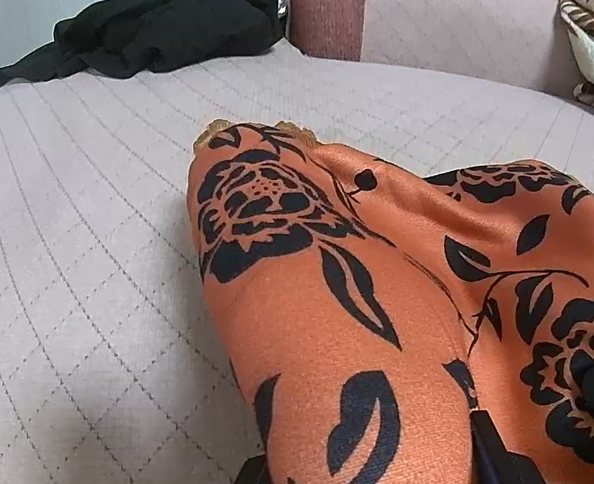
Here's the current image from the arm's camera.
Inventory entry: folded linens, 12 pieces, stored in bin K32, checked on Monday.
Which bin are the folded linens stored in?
Bin K32
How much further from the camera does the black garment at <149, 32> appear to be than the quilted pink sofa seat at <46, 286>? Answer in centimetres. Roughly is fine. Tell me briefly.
My estimate is 19 centimeters.
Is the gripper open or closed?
It looks at least partly open.
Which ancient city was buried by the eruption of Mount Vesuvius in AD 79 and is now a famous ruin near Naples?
Pompeii
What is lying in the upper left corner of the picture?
It is a crumpled piece of black cloth.
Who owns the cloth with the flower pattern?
I can't tell from the photo who owns it.
